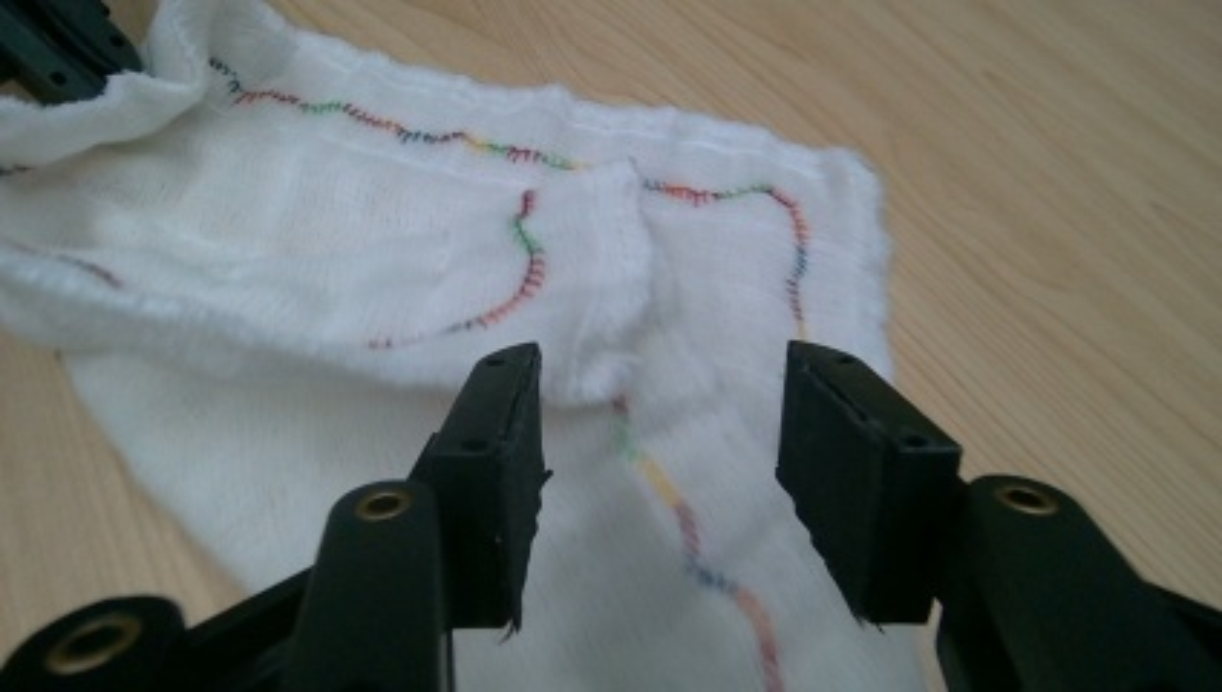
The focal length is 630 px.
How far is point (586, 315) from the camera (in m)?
0.162
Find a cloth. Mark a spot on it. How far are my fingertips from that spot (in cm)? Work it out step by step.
Where the fingertips would meet: pixel (659, 393), depth ≈ 11.2 cm
Cloth: pixel (433, 260), depth ≈ 17.1 cm
Forward = object depth − fingertip depth = 17.1 − 11.2 = 5.9 cm
Right of the fingertips ≈ -5.7 cm
Down from the fingertips ≈ -3.2 cm
Distance = √(forward² + right² + down²) = √(5.9² + (-5.7)² + (-3.2)²) = 8.8 cm
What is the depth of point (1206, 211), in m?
0.215
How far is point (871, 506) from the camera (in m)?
0.072
